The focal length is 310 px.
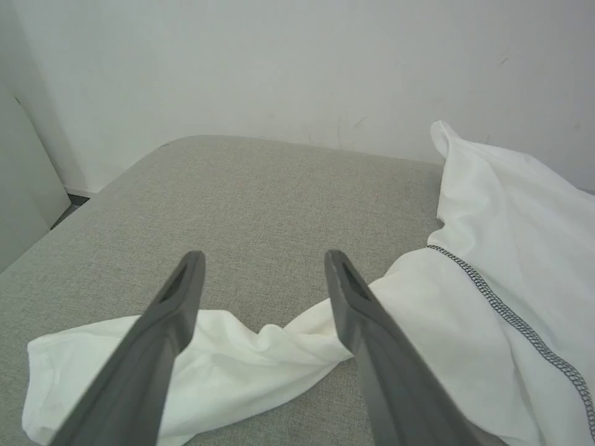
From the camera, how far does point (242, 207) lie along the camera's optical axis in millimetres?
328

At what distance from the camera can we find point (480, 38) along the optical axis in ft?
1.517

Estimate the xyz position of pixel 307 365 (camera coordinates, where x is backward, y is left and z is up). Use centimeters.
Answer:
(-19.0, -0.6, -8.8)

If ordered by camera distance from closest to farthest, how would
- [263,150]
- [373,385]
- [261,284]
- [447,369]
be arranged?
[373,385] → [447,369] → [261,284] → [263,150]

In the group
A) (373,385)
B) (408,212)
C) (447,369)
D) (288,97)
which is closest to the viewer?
(373,385)

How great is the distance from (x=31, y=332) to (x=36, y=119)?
815mm

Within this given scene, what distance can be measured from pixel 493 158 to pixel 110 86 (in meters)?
0.743

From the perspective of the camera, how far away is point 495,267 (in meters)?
0.238

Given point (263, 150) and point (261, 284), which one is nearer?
point (261, 284)

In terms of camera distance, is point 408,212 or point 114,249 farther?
point 408,212

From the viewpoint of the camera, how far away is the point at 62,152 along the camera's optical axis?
810mm

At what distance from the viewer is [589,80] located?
0.464 metres

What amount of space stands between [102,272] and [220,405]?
169mm

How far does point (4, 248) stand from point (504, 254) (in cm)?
94.8

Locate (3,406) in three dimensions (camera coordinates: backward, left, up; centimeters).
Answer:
(-18.0, 19.4, -12.2)

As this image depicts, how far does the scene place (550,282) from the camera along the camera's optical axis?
24.5cm

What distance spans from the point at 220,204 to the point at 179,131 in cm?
44.0

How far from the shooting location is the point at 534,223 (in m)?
0.266

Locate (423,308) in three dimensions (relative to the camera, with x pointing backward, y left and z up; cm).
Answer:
(-20.2, -8.0, -5.5)

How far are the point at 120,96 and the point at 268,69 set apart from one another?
0.363 m

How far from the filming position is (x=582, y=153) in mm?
533

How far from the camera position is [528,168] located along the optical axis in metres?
0.287

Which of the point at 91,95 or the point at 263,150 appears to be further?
the point at 91,95
